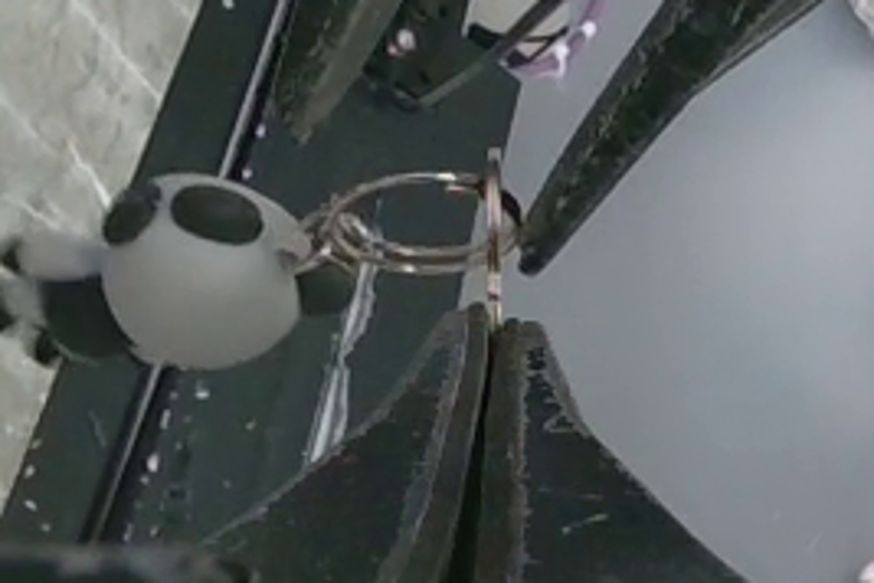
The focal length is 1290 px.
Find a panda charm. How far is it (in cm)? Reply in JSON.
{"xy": [198, 276], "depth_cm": 16.2}
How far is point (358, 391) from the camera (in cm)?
51.4
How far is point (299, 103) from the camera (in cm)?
14.5
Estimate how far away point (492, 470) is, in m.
0.097
